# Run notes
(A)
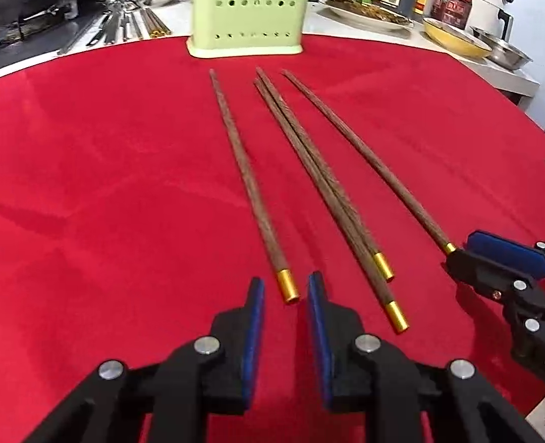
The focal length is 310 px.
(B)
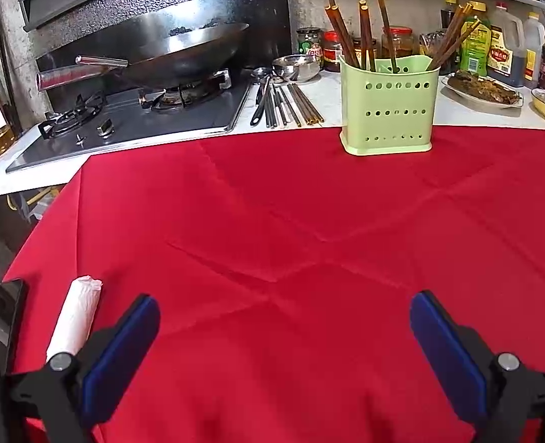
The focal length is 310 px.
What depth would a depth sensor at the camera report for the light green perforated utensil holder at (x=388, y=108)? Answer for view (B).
Looks like 15.4 inches.
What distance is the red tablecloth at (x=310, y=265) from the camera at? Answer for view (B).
About 12.0 inches.
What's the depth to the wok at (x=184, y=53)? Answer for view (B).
About 20.7 inches.
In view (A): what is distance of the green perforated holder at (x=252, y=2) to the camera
Around 11.1 inches.
